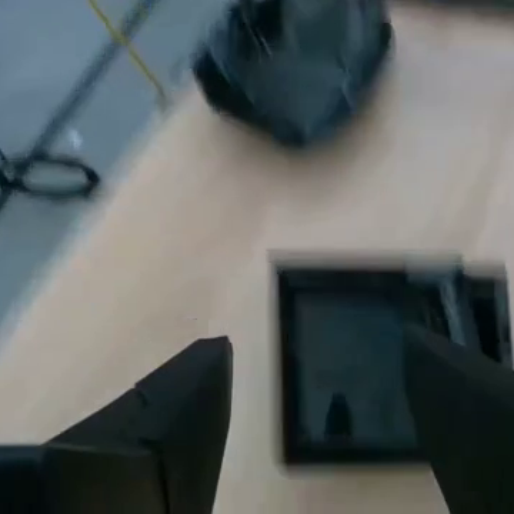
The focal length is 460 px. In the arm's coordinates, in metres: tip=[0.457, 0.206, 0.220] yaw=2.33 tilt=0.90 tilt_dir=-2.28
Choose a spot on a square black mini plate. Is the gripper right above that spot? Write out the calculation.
Square black mini plate: pixel (344, 343)
Where the gripper would land: (319, 393)
Error right in the picture ≈ 0.009 m
Error up in the picture ≈ 0.015 m
Picture right, in the arm's axes = (cos(yaw), sin(yaw)) = (cos(2.33), sin(2.33)) = (-0.688, 0.725)
Picture up, in the arm's axes = (-sin(yaw), cos(yaw)) = (-0.725, -0.688)
Move = error right × picture right + error up × picture up = 0.009 × (-0.688, 0.725) + 0.015 × (-0.725, -0.688) = (-0.017, -0.004) m
New position = tip + move = (0.457, 0.206) + (-0.017, -0.004) = (0.440, 0.202) m
Distance to move = √((-0.017)² + (-0.004)²) = 0.017 m
Lined up (within 0.02 m)? 0.017 < 0.02, so yes
